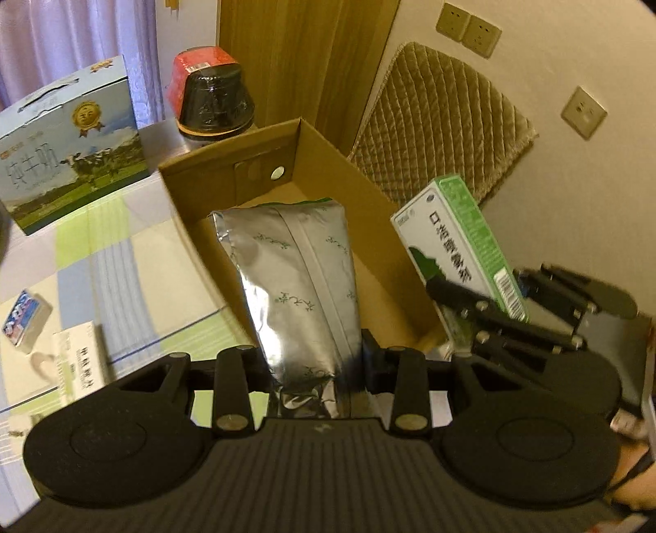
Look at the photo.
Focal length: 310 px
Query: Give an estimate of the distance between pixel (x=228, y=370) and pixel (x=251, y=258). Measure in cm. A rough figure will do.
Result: 5cm.
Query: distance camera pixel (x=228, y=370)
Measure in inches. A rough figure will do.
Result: 3in.
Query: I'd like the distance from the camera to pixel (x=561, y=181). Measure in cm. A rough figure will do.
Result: 53cm.
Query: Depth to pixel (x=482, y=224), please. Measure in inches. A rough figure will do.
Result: 7in.
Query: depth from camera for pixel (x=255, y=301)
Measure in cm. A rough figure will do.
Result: 12cm.
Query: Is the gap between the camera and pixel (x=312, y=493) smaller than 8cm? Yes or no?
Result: Yes.
